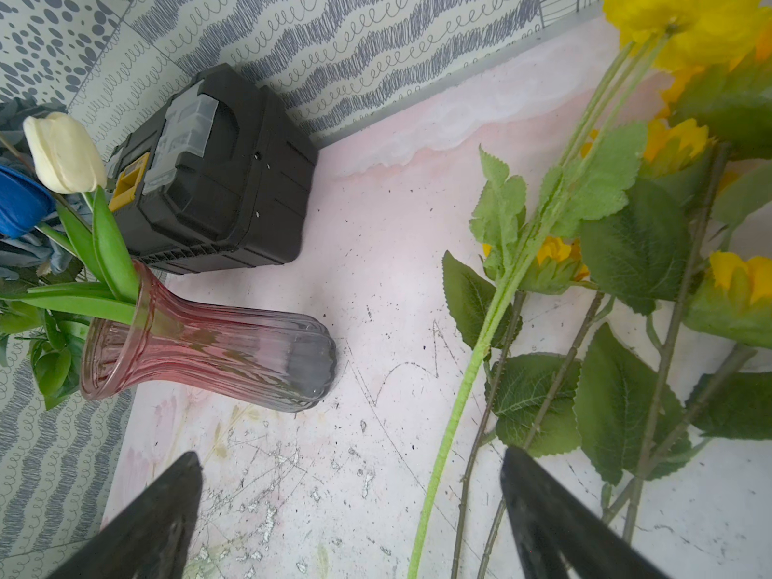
**Question:** how far r the fingers from the white tulip @ 66,158
Report lengths in mm. Return JSON.
**Answer:** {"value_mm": 228}

**Question:** What's the planar correction from the current tool axis to the blue tulip @ 8,198 (mm)? Return JSON. Use signs: + is right and up.
**Answer:** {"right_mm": -204, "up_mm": 44}

**Question:** Lateral offset direction of the stem @ 723,149 relative to the TCP: left or right? Return JSON.
**Answer:** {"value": "right"}

**Question:** How far is the black toolbox @ 208,212 in front of your fingers, counting only the direction they point (mm)? Return JSON.
**Answer:** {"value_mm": 293}

**Question:** How much lateral travel brings the tool tip in line with the black toolbox @ 208,212 (mm)? Return JSON. Count right as positive.
**Answer:** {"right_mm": -158}

**Question:** What's the depth to the blue tulip @ 8,198 (mm)? Return JSON.
**Answer:** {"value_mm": 193}

